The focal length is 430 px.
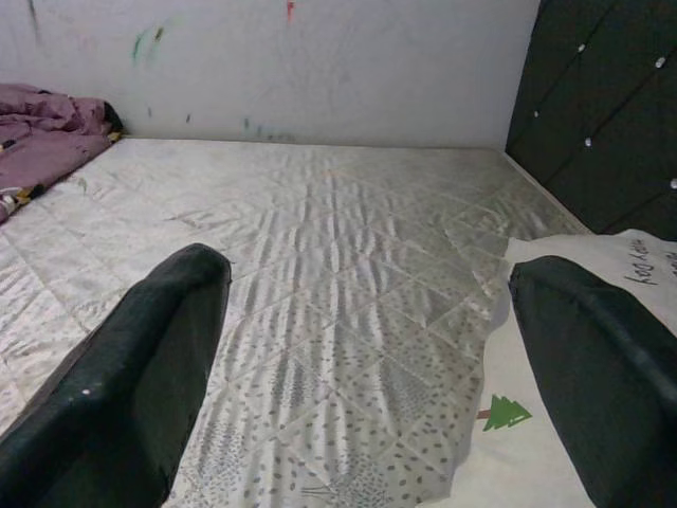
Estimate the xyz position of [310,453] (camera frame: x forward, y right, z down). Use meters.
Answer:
(0.478, -0.031, 0.224)

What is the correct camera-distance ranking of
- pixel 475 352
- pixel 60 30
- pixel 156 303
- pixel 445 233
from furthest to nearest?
pixel 60 30 → pixel 445 233 → pixel 475 352 → pixel 156 303

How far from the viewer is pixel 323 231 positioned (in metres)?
0.894

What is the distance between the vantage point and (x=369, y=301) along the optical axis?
0.709 meters

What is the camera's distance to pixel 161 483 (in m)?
0.068

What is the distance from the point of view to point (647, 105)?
0.784 meters

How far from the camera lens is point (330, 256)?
81.4 centimetres

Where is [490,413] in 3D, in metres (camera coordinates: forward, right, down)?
(0.420, 0.148, 0.158)

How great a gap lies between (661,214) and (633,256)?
26.7 cm

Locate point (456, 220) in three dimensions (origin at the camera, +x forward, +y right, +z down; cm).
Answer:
(95.8, 26.1, -6.6)

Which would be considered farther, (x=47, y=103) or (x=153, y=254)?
(x=47, y=103)

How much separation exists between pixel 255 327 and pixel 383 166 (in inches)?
27.96

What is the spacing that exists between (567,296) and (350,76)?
4.286 feet

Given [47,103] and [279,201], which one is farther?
[47,103]

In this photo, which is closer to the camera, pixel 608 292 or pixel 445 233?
pixel 608 292

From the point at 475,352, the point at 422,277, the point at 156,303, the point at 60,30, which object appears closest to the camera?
the point at 156,303

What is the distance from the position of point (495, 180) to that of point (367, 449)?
87.4 centimetres

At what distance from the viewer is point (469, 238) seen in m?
0.894

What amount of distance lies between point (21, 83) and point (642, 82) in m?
1.597

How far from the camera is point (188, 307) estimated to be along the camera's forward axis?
0.245ft

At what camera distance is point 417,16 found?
3.907 feet

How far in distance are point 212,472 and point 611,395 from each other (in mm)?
473

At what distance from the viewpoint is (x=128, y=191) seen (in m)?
1.025
